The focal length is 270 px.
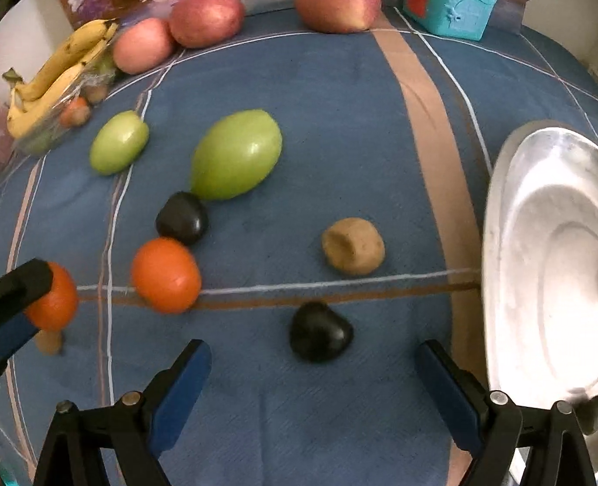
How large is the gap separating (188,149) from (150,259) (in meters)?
0.086

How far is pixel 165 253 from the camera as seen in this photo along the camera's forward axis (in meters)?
0.108

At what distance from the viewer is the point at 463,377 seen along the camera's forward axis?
0.070m

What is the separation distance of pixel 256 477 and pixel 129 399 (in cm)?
8.2

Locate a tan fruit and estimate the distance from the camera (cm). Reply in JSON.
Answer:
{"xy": [353, 246], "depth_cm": 10.6}

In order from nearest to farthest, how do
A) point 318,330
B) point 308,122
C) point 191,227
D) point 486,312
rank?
point 486,312 < point 318,330 < point 191,227 < point 308,122

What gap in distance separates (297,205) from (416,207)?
60mm

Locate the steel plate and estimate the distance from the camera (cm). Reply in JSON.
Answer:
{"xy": [531, 213], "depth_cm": 11.4}

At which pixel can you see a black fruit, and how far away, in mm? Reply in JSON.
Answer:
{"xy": [320, 332], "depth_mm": 101}

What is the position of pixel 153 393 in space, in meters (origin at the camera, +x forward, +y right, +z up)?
(0.066, -0.047, -0.046)

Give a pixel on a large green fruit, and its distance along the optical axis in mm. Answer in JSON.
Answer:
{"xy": [236, 153], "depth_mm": 117}

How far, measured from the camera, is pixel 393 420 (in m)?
0.097

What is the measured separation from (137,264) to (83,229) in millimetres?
110

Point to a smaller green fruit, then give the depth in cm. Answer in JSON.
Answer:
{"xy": [118, 142], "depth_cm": 14.5}

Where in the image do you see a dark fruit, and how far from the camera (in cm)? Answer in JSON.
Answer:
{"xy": [182, 218], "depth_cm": 12.4}

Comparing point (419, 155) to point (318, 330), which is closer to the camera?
point (318, 330)

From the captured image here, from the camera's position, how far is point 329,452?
96 mm

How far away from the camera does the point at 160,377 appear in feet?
0.248

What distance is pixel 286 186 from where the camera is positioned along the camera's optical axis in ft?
0.456

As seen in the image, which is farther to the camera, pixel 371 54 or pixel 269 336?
pixel 371 54

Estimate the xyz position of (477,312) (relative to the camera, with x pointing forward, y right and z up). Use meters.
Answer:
(0.106, 0.086, -0.032)

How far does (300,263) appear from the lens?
126 millimetres

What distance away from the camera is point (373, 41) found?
172 mm
